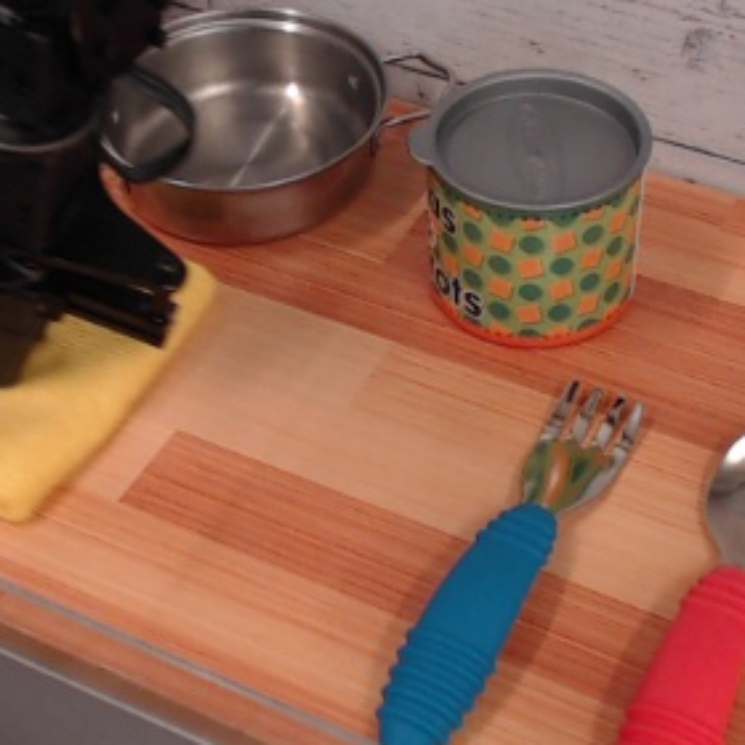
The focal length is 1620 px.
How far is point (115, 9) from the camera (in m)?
0.39
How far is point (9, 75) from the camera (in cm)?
39.4
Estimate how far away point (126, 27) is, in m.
0.40
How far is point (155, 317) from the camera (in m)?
0.46
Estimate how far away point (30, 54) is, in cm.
38.5
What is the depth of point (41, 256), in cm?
44.0
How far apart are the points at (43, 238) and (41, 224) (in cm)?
0.5
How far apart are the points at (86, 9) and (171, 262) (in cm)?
9.0
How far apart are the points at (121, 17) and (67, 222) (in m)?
0.07
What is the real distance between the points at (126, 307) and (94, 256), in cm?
2.1
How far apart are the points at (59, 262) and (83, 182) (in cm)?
2.5
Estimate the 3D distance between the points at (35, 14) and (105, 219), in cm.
8.2
